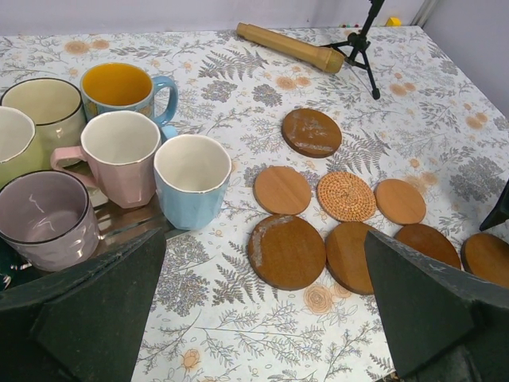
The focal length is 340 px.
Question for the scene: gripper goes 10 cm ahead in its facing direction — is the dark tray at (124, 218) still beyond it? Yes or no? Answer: yes
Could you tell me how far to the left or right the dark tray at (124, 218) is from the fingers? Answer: I'd say 18.8 cm left.
